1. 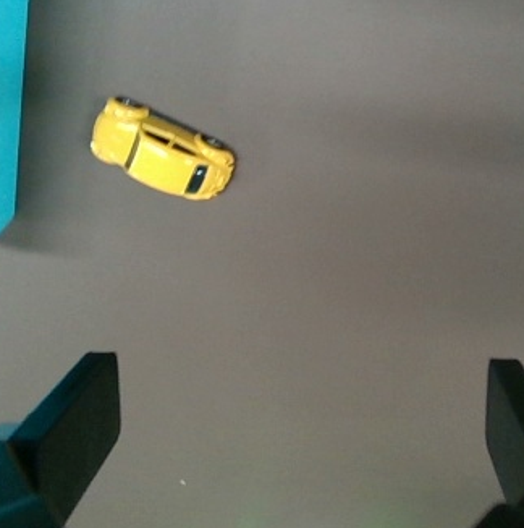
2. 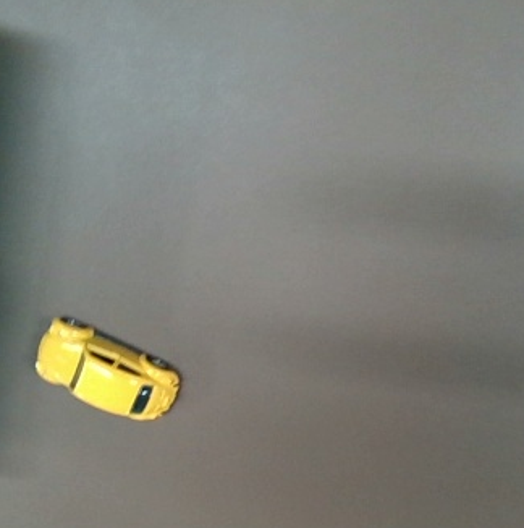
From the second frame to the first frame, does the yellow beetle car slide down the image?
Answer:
No.
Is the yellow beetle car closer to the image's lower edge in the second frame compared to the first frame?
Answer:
Yes.
